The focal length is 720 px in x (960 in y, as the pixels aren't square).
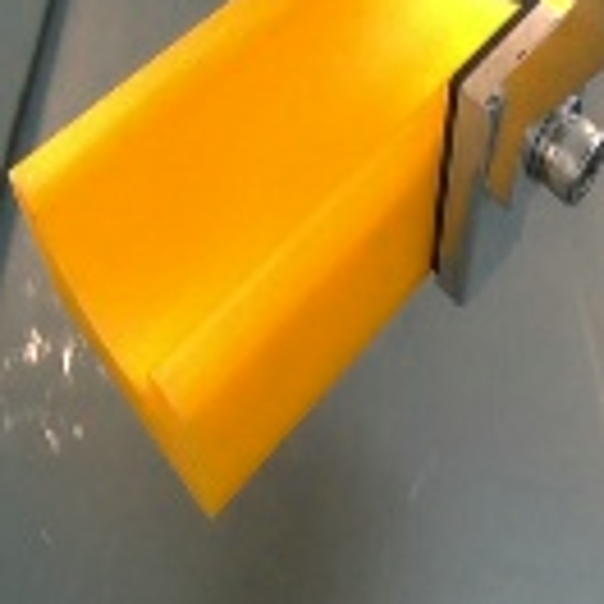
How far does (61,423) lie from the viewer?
10.70 inches

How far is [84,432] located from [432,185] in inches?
7.04

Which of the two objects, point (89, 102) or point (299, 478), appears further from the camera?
point (89, 102)

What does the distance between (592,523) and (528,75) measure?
17.2 centimetres

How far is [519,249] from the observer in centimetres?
30.4

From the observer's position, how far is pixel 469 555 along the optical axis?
0.797ft

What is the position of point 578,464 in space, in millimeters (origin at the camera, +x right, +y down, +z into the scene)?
(102, 45, 257)

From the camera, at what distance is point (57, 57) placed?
1.208ft

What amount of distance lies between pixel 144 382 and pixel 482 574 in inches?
6.24

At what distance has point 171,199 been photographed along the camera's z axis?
0.131 m

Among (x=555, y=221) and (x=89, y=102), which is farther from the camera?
(x=89, y=102)

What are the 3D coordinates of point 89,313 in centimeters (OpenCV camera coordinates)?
(-3.6, 0.1, 12.4)

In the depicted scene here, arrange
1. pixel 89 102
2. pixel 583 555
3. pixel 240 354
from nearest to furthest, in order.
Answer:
1. pixel 240 354
2. pixel 583 555
3. pixel 89 102

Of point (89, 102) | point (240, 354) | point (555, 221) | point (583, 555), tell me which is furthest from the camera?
point (89, 102)

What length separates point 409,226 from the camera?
0.136 meters

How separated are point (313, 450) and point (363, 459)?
1.9 cm

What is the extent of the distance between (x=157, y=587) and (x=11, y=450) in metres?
0.071

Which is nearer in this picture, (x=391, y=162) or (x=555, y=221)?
(x=391, y=162)

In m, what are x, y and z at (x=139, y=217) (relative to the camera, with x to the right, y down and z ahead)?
(-0.029, -0.011, 0.129)

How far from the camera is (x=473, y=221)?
13.1 cm

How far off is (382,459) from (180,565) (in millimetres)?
76

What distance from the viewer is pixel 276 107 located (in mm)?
140

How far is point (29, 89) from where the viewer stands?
1.174 feet
